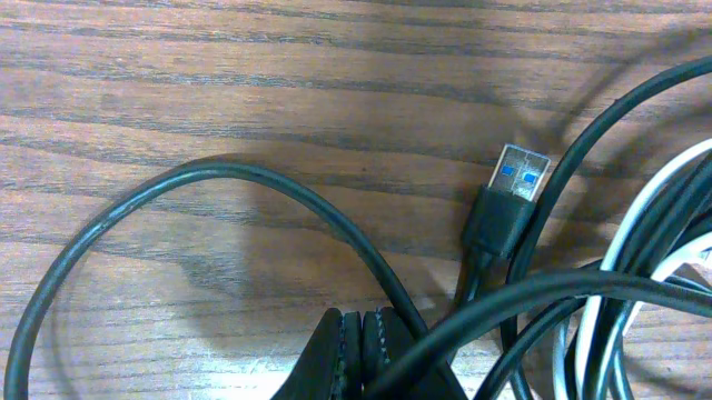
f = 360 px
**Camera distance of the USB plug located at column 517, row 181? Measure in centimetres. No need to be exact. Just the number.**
10

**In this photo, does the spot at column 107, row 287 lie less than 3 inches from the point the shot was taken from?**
Nope.

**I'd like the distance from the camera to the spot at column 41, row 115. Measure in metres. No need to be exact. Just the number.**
0.10

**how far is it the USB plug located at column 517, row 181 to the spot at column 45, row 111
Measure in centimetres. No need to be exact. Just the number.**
14

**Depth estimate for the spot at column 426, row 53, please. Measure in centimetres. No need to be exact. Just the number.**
11

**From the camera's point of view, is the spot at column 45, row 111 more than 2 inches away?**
Yep.

